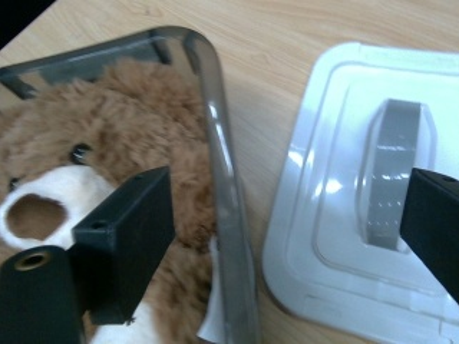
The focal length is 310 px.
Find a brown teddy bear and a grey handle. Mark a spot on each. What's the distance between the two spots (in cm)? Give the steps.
Brown teddy bear: at (118, 135), depth ≈ 16.7 cm
Grey handle: at (393, 165), depth ≈ 20.5 cm
Offset in the image plane ≈ 16.5 cm
Depth offset = 20.5 − 16.7 = 3.8 cm
Straight-line distance = √(offset in the image plane² + depth offset²) = √(16.5² + 3.8²) = 16.9 cm
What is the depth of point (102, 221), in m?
0.067
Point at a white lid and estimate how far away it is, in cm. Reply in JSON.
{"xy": [455, 92], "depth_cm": 26.4}
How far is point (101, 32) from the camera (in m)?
0.375
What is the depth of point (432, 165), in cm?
24.1
